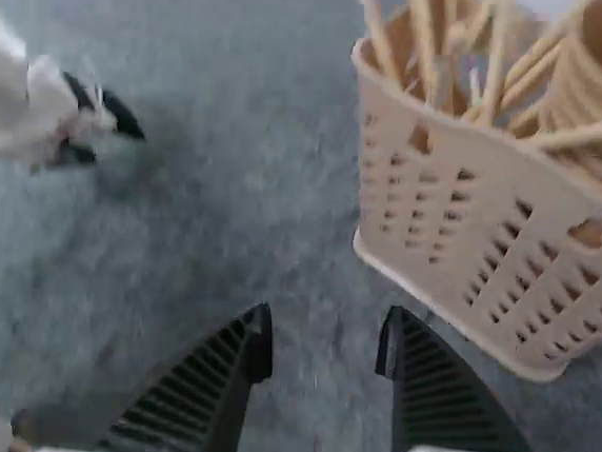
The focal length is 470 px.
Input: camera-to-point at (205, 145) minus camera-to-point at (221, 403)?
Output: 0.273 m
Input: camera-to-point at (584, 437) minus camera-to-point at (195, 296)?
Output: -0.052 m
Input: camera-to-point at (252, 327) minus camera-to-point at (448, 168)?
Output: -0.084 m
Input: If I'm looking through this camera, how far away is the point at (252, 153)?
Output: 0.356 m
